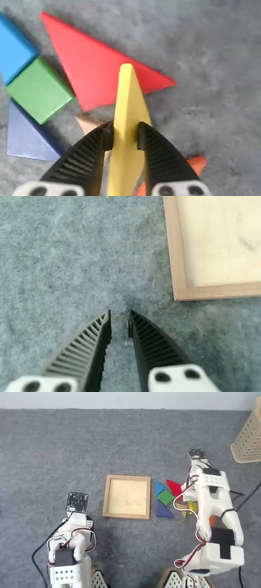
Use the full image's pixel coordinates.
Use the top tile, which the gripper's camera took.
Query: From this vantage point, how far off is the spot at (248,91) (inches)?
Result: Looking through the camera, the spot at (248,91) is about 5.0 inches away.
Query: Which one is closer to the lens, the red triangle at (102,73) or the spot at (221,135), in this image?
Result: Between the red triangle at (102,73) and the spot at (221,135), the one more in the foreground is the red triangle at (102,73).
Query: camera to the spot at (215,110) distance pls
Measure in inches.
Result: Measured from the camera, the spot at (215,110) is 5.3 inches away.
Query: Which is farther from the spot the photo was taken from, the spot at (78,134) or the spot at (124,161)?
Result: When the spot at (78,134) and the spot at (124,161) are compared by camera distance, the farther is the spot at (78,134).
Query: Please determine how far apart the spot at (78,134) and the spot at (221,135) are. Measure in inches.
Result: The segment joining the spot at (78,134) and the spot at (221,135) has a length of 4.3 inches.
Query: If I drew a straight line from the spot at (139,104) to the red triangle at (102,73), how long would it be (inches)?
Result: The distance separating the spot at (139,104) and the red triangle at (102,73) is roughly 1.3 inches.
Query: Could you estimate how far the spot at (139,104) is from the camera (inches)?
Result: The distance between the lens and the spot at (139,104) is 4.9 inches.
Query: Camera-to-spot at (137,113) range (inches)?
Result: In this image, the depth of the spot at (137,113) is roughly 4.9 inches.
